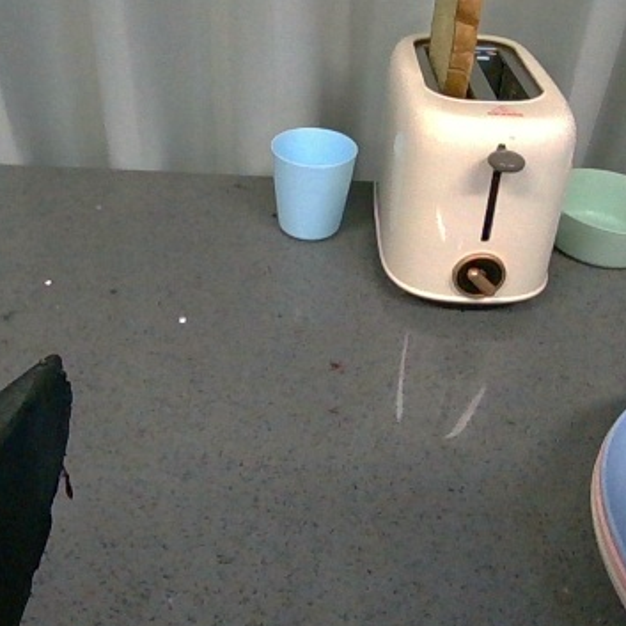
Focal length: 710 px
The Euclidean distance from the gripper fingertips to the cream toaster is 42.3 cm.
